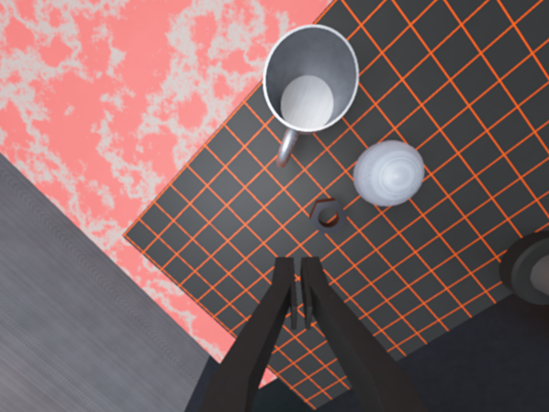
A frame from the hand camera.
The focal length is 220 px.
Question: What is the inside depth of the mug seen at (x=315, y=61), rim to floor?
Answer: roughly 7.8 cm

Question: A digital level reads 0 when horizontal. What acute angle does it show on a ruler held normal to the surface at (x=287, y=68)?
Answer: roughly 5°

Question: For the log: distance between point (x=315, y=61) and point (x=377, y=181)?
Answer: roughly 12.7 cm

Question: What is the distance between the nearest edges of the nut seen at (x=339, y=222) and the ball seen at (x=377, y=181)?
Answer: roughly 2.4 cm

